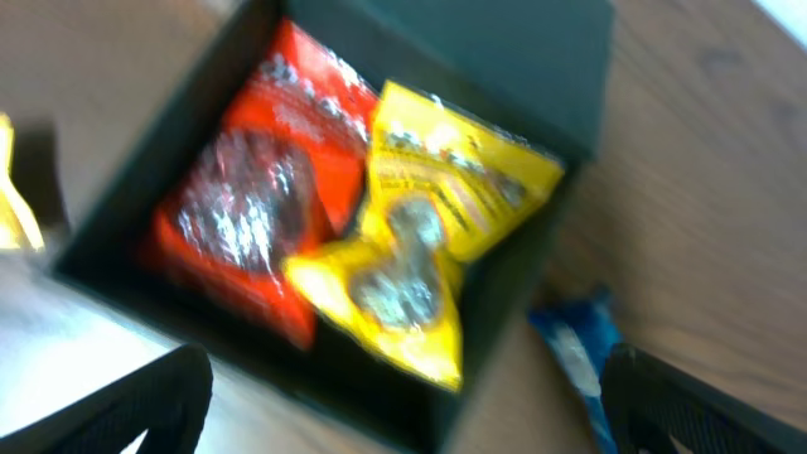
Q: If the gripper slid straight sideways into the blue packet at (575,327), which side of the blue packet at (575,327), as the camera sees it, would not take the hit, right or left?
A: Right.
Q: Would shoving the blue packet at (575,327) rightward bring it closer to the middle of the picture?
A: No.
